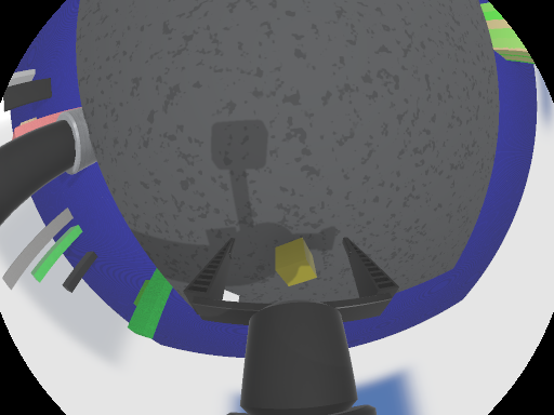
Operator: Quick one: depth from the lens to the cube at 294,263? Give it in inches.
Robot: Approximately 7.1 in.
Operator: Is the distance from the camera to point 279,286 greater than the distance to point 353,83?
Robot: Yep
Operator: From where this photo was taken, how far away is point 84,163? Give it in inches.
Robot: Its depth is about 5.6 in.
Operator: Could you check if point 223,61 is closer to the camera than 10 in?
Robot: Yep
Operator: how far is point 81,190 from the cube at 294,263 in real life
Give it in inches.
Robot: 88.0 in or so.
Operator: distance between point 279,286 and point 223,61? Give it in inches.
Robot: That's roughly 11.1 in.
